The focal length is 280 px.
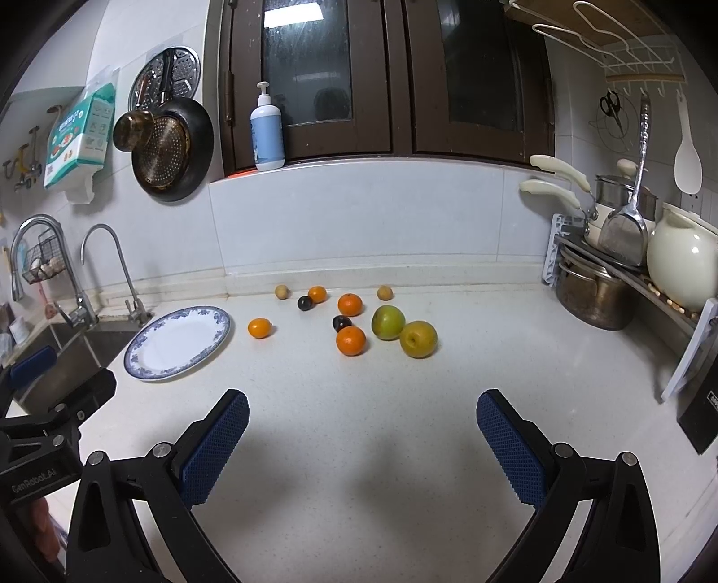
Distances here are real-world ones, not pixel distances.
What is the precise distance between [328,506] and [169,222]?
610 millimetres

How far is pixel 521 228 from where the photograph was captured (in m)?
0.50

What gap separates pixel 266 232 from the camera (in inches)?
19.94

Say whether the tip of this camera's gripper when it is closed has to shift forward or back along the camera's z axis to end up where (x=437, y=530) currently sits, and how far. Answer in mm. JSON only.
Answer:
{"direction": "forward", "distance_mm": 35}

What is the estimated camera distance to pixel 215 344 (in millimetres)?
382

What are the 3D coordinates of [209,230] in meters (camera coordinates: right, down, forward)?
(-0.320, -0.162, 0.498)

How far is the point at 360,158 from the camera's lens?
0.49 meters

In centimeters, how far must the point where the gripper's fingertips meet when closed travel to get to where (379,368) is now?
22.2

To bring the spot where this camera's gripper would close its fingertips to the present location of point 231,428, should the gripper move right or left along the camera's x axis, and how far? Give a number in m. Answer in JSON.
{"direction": "left", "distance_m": 0.050}

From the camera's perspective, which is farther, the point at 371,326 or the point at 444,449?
the point at 371,326

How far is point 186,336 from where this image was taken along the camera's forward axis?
419mm

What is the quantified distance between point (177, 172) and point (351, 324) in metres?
0.44

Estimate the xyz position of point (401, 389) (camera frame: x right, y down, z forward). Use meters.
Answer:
(0.046, 0.095, 0.313)

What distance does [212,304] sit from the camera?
1.731 ft

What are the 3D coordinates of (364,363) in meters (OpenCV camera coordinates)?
(0.002, 0.073, 0.358)

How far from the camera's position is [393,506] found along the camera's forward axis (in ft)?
0.62

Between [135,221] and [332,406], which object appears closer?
[332,406]

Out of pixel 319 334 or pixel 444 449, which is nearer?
pixel 444 449

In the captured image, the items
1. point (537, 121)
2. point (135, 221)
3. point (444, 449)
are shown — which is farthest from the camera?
point (135, 221)

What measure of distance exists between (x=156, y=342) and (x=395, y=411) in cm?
43.0

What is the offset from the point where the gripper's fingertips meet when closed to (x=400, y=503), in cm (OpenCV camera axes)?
(3.1, 13.0, 6.2)

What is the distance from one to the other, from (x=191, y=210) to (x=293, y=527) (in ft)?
1.89

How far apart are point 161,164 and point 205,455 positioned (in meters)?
0.57

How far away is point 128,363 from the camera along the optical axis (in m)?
0.33

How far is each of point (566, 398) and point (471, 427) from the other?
5.57 inches

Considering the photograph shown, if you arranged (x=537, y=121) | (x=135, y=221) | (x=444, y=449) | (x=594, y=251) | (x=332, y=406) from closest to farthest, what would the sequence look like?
(x=444, y=449)
(x=332, y=406)
(x=594, y=251)
(x=537, y=121)
(x=135, y=221)

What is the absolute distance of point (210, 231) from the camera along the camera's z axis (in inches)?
19.69
